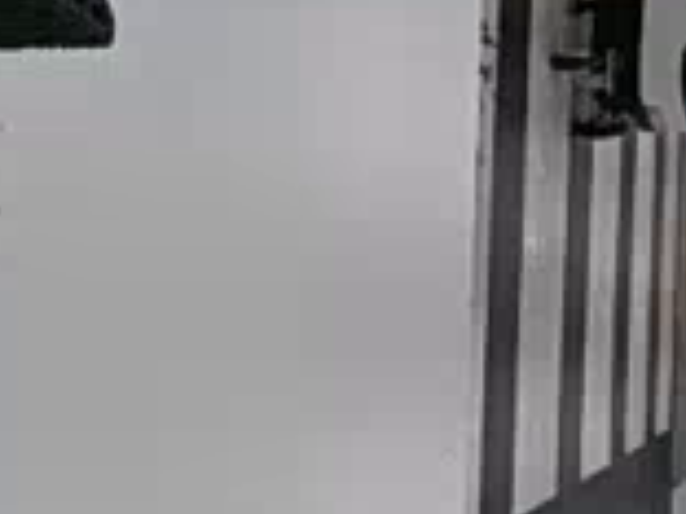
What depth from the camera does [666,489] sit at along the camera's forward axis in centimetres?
606.8

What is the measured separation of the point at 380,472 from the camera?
50.5 cm

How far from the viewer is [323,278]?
45.3 centimetres

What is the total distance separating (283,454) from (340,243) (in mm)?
107

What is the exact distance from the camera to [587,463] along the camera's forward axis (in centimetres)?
402.7

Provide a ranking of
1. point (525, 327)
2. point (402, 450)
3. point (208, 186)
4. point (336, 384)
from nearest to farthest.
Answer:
point (208, 186) < point (336, 384) < point (402, 450) < point (525, 327)

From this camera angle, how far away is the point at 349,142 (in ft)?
1.559

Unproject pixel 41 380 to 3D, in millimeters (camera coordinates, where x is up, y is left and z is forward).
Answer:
(-38, 90, 301)

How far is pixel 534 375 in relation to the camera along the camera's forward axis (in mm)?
3326

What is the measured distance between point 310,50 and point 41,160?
17.3 cm

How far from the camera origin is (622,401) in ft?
15.431

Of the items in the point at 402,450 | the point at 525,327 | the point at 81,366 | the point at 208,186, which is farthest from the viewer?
the point at 525,327

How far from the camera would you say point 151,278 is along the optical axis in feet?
1.136

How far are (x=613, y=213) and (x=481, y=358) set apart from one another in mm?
1867

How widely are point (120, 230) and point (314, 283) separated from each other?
129 mm

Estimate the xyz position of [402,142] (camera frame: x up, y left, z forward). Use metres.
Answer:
(0.062, -0.034, 0.529)

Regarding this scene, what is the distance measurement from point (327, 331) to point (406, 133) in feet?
0.446

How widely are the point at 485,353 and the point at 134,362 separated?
260.4 cm

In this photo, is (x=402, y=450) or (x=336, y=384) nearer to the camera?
(x=336, y=384)

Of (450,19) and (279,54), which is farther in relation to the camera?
(450,19)

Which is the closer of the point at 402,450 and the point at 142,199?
the point at 142,199

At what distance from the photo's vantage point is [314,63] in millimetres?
447

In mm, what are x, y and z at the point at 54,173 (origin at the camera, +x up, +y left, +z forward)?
(25, 86, 308)
